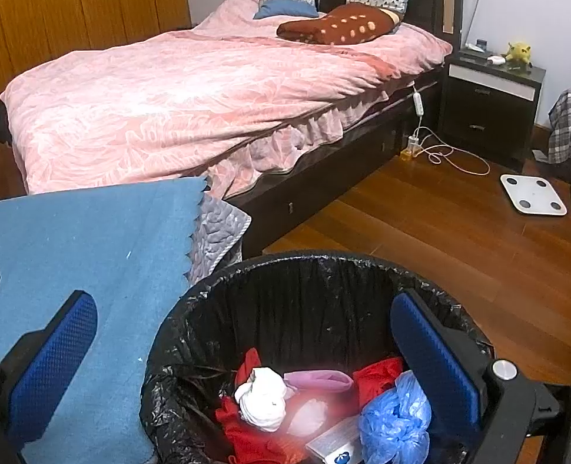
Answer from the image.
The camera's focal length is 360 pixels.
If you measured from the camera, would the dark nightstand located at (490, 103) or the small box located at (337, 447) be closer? the small box
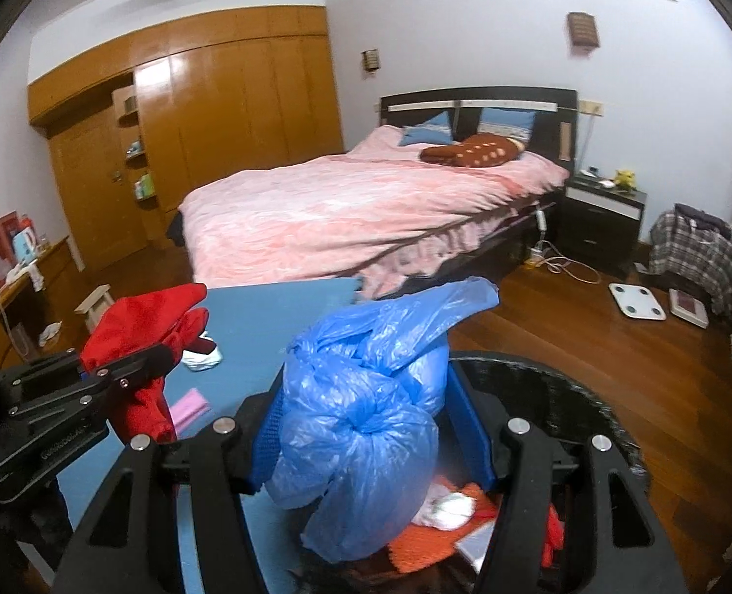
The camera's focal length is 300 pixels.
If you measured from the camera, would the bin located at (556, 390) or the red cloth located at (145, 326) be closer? the red cloth
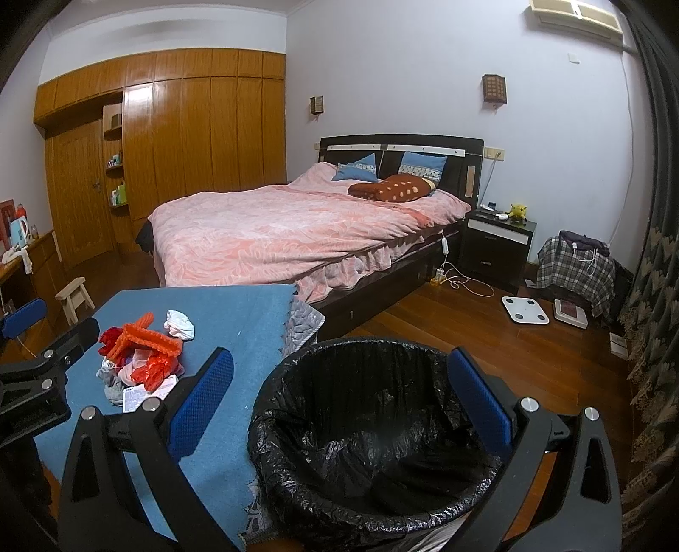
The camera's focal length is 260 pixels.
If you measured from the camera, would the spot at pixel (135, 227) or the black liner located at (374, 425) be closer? the black liner located at (374, 425)
